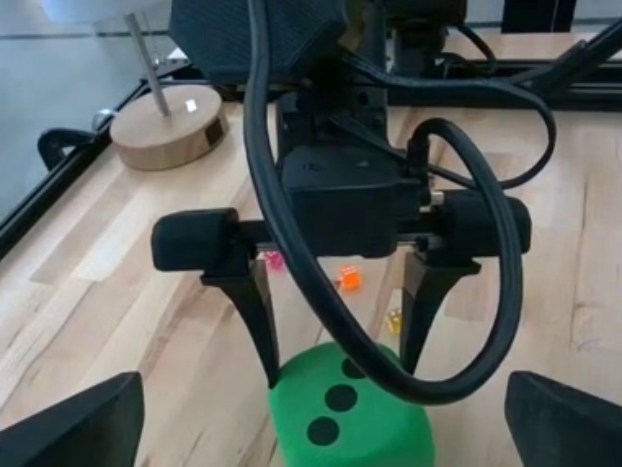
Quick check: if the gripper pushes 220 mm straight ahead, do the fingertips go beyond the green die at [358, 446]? yes
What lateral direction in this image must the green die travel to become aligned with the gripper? left
